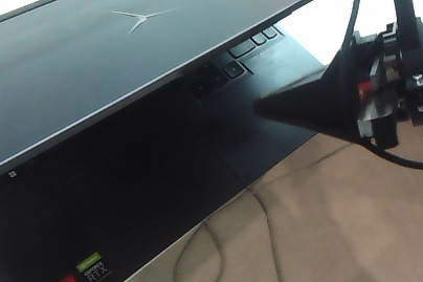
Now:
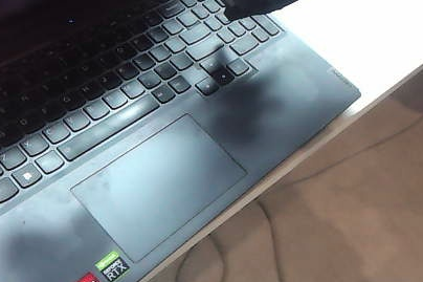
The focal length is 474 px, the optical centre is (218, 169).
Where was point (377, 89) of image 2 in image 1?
hidden
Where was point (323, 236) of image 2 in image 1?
[318, 226]
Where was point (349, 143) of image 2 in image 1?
hidden
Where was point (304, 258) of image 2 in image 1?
[300, 248]
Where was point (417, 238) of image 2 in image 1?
[412, 226]
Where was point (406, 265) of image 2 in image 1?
[402, 253]
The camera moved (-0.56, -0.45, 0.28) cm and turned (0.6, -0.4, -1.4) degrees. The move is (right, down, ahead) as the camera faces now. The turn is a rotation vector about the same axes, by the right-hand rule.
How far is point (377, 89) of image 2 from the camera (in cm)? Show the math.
Match in image 1: hidden, so can't triangulate
Depth by eye ≈ 49.0 cm
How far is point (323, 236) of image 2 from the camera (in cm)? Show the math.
Match in image 1: (318, 226)
Lens distortion: small
Without the rotation = (318, 226) rotated by (-0.6, 0.4, 1.4) degrees = (320, 234)
Disparity in x = 320 - 323 = -3 px, too small to triangulate
Depth by eye ≈ 131.1 cm
